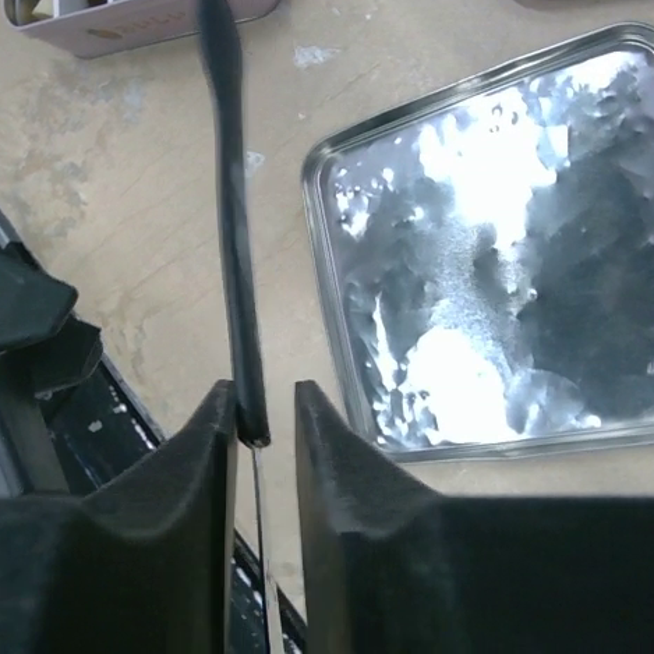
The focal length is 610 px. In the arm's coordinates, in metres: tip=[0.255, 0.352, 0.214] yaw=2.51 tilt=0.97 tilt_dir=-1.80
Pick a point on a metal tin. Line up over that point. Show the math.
Metal tin: pixel (527, 306)
Going straight down, the gripper lands at: (456, 346)
Error right in the picture: about 0.035 m
Error up in the picture: about 0.022 m
Picture right, in the arm's axes = (cos(yaw), sin(yaw)) = (cos(2.51), sin(2.51)) = (-0.807, 0.590)
Picture up, in the arm's axes = (-sin(yaw), cos(yaw)) = (-0.590, -0.807)
Move = error right * picture right + error up * picture up = 0.035 * (-0.807, 0.590) + 0.022 * (-0.590, -0.807) = (-0.041, 0.003) m
Goal = tip + move = (0.255, 0.352) + (-0.041, 0.003) = (0.214, 0.355) m
Length of the move = sqrt((-0.041)^2 + 0.003^2) = 0.041 m
Lined up to begin with (within 0.02 m)? 0.041 >= 0.02, so no
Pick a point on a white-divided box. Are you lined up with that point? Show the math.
White-divided box: pixel (113, 18)
Going straight down, the gripper lands at: (456, 346)
Error right in the picture: about -0.202 m
Error up in the picture: about 0.202 m
Picture right, in the arm's axes = (cos(yaw), sin(yaw)) = (cos(2.51), sin(2.51)) = (-0.807, 0.590)
Picture up, in the arm's axes = (-sin(yaw), cos(yaw)) = (-0.590, -0.807)
Move = error right * picture right + error up * picture up = -0.202 * (-0.807, 0.590) + 0.202 * (-0.590, -0.807) = (0.044, -0.282) m
Goal = tip + move = (0.255, 0.352) + (0.044, -0.282) = (0.299, 0.070) m
Length of the move = sqrt(0.044^2 + (-0.282)^2) = 0.285 m
Lined up (within 0.02 m)? 0.285 >= 0.02, so no
